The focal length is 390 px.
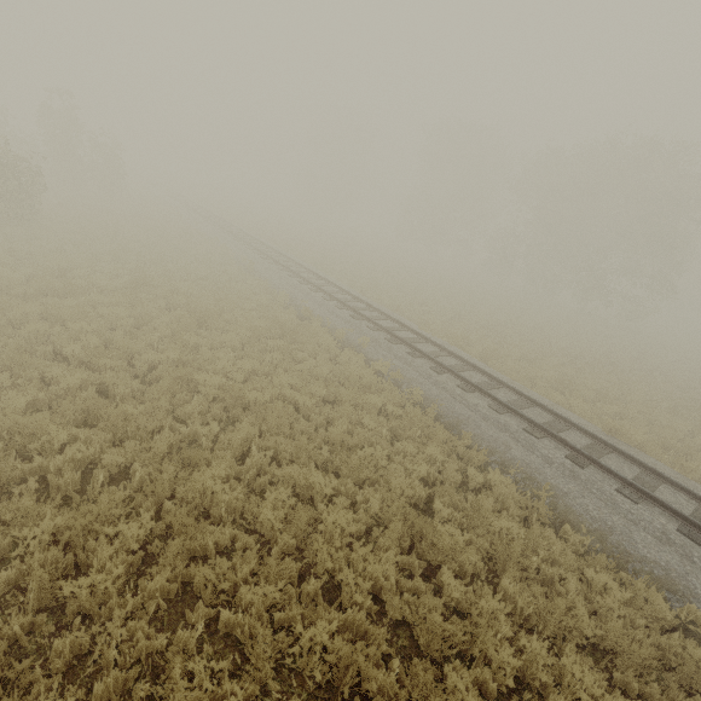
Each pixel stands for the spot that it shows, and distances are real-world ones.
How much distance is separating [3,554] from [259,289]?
14.1 m

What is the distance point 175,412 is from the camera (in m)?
8.46

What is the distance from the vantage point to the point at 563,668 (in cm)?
557

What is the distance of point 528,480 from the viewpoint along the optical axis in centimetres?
908

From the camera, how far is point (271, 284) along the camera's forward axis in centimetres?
1939

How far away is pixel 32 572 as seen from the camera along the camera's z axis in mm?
4927

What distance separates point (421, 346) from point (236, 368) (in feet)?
25.4

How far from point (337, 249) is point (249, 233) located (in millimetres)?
9909

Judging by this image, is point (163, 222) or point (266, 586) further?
point (163, 222)

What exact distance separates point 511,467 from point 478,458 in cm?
89

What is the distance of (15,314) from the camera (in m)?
10.2

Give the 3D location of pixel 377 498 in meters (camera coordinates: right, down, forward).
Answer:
(0.52, 2.80, 7.46)

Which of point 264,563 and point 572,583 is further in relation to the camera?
point 572,583

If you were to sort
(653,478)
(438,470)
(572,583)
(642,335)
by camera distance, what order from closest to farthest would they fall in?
(572,583) < (438,470) < (653,478) < (642,335)

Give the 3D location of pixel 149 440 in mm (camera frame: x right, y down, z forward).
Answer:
(-3915, 1734, 7626)

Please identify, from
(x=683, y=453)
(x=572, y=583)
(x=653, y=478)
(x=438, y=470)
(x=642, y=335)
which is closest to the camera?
(x=572, y=583)

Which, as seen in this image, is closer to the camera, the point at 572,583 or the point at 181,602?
the point at 181,602

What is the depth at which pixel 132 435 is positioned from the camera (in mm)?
7483

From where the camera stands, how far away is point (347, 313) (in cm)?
1708
